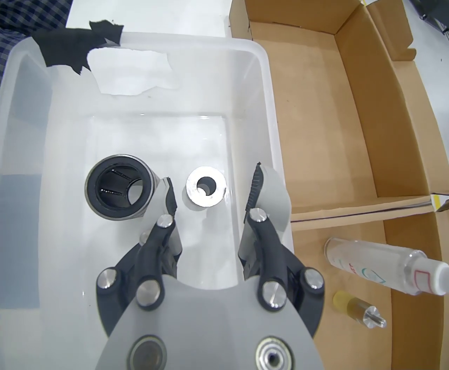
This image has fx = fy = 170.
Determine the physical width of the torn white label at x=129, y=75. (in cm) Round it.

7

How far back from the lens is the torn white label at x=129, y=75, in cm? Round it.

15

distance from camera to the black-lined steel bearing sleeve at x=119, y=190, in cm? Round it.

16

